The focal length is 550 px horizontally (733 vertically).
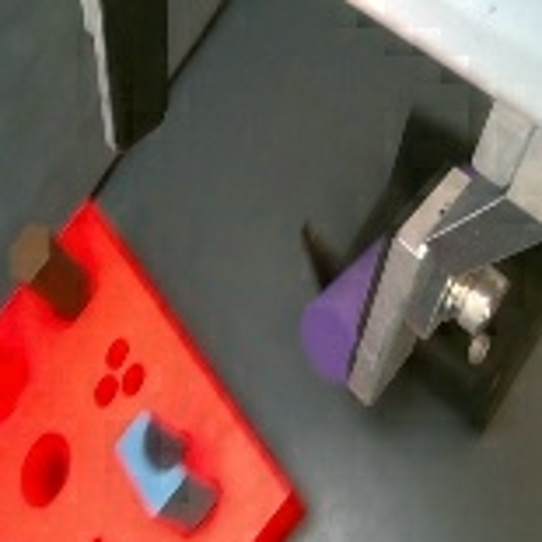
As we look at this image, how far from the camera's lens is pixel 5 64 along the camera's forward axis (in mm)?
430

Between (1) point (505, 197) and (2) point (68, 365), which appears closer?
(1) point (505, 197)

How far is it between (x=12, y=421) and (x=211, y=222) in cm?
18.5

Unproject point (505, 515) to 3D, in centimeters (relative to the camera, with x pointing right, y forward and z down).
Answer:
(13.1, 31.5, 10.4)

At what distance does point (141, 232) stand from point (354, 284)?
240mm

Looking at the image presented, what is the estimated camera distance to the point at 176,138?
46.9 centimetres

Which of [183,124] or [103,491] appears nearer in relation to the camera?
[103,491]

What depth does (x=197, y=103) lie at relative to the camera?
474 millimetres

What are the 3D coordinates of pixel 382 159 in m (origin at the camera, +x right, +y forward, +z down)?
(0.079, 0.411, -0.059)

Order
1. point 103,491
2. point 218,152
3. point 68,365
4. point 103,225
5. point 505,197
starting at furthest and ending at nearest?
point 218,152, point 103,225, point 68,365, point 103,491, point 505,197

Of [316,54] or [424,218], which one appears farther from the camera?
[316,54]

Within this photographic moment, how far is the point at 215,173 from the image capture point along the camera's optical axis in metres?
0.45

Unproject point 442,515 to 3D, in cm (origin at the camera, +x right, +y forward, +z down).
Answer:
(9.9, 32.3, 10.7)

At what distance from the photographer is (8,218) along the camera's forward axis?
43.9 cm

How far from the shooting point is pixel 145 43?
0.440 feet

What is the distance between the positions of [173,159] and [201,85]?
5.6 cm

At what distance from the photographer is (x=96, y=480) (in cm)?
33.0

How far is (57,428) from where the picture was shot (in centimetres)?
34.9

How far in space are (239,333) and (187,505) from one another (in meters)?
0.13

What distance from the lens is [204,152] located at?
0.46 meters

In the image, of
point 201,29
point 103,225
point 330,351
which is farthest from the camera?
point 201,29

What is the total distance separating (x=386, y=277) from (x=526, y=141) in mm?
32

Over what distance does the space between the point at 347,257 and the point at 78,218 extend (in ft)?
0.65
